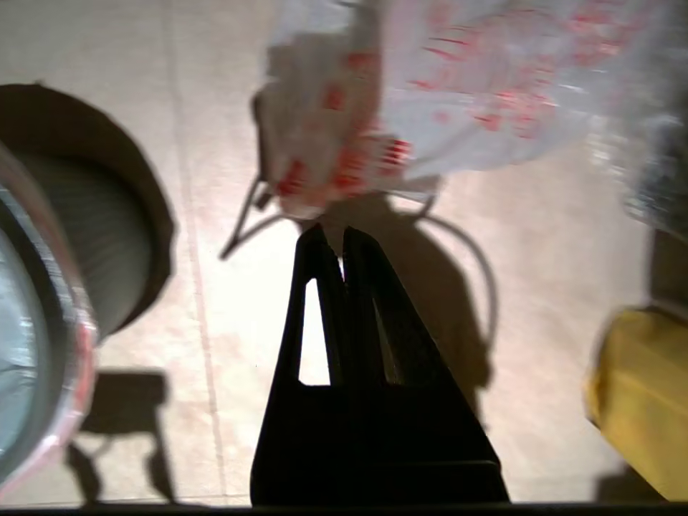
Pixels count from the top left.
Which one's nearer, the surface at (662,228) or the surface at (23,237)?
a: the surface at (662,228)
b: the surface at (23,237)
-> b
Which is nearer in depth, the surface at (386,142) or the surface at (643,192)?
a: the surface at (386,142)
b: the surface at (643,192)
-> a
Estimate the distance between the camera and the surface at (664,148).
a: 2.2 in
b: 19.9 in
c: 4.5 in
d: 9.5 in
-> b
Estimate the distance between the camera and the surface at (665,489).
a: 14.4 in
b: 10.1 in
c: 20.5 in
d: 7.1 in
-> c
